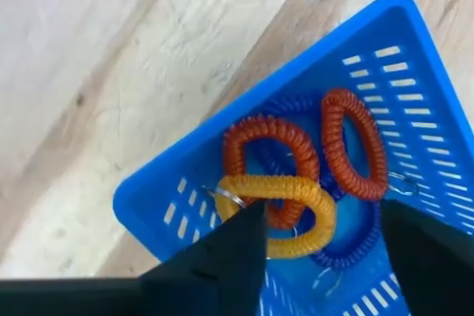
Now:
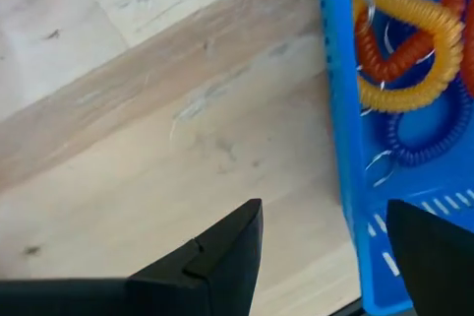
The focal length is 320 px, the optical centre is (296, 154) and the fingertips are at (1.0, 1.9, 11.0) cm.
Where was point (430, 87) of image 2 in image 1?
[319, 232]
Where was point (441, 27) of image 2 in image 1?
[301, 193]
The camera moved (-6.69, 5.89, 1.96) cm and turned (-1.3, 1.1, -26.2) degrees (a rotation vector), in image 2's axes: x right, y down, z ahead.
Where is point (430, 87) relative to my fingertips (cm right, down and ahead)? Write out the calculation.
Match in image 1: (319, 232)
Lens distortion: small
With the camera's turn undone = (319, 232) rotated by (1.3, -1.1, 26.2) degrees = (278, 225)
Parallax in x = 278 - 430 = -152 px
Pixels from centre = 278 - 296 = -18 px
Depth = (focal length · move right - pixels from centre · move ahead) / parallax = (320 · (-6.69) - (-18) · 1.96) / (-152) = (-2140.8 - (-35.28)) / (-152) = -2105.52 / (-152) = 13.9 cm
Right of the camera = (x - centre x) · depth / focal length = (430 - 296) · 13.9 / 320 = 5.8 cm
Down from the camera = (y - centre y) · depth / focal length = (87 - 154) · 13.9 / 320 = -2.9 cm
From the fingertips = (right, down, depth) - fingertips = (5.8, -2.9, 13.9) - (1.0, 1.9, 11.0) = (4.8, -4.8, 2.9) cm
Would the fingertips close on that exact spot? no
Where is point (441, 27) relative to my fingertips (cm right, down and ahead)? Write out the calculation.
Match in image 1: (301, 193)
Lens distortion: small
With the camera's turn undone = (301, 193) rotated by (1.3, -1.1, 26.2) degrees = (279, 183)
Parallax in x = 279 - 441 = -162 px
Pixels from centre = 279 - 296 = -17 px
Depth = (focal length · move right - pixels from centre · move ahead) / parallax = (320 · (-6.69) - (-17) · 1.96) / (-162) = (-2140.8 - (-33.32)) / (-162) = -2107.48 / (-162) = 13.0 cm
Right of the camera = (x - centre x) · depth / focal length = (441 - 296) · 13.0 / 320 = 5.9 cm
Down from the camera = (y - centre y) · depth / focal length = (27 - 154) · 13.0 / 320 = -5.2 cm
From the fingertips = (right, down, depth) - fingertips = (5.9, -5.2, 13.0) - (1.0, 1.9, 11.0) = (4.9, -7.1, 2.0) cm
Would the fingertips close on that exact spot? no
